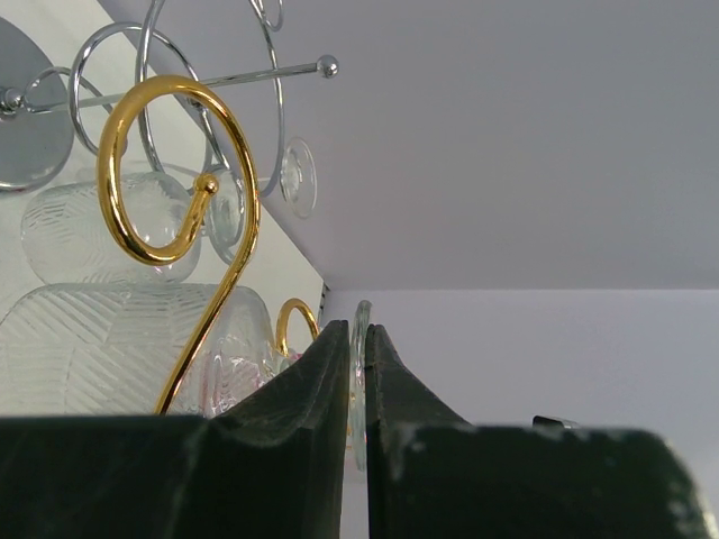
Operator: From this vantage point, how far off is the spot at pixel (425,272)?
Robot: 41.0 inches
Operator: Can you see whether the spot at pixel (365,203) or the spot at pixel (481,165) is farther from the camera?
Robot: the spot at pixel (365,203)
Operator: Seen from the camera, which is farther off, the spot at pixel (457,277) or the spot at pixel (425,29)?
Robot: the spot at pixel (457,277)
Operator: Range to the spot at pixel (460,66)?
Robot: 21.4 inches
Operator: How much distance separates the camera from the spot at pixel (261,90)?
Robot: 24.4 inches
